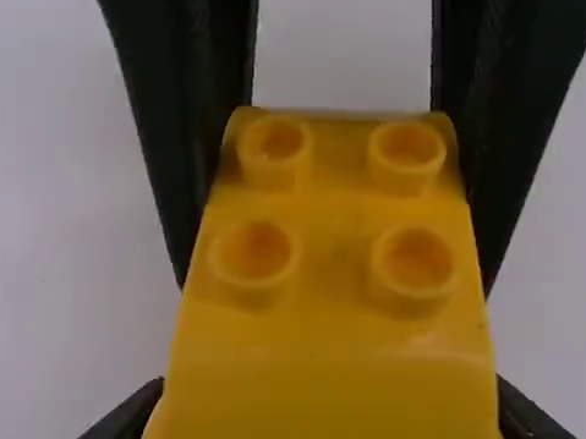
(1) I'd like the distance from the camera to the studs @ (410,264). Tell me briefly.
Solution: In this image, the depth of the studs @ (410,264) is roughly 55 mm.
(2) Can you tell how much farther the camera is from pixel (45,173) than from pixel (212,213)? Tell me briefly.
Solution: Seen from the camera, pixel (45,173) lies further off than pixel (212,213) by about 81 mm.
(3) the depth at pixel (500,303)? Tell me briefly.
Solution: The camera is separated from pixel (500,303) by 116 mm.
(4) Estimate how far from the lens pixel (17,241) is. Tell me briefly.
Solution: The distance from the camera to pixel (17,241) is 129 mm.
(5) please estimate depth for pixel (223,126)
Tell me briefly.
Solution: Looking through the camera, pixel (223,126) is about 69 mm away.
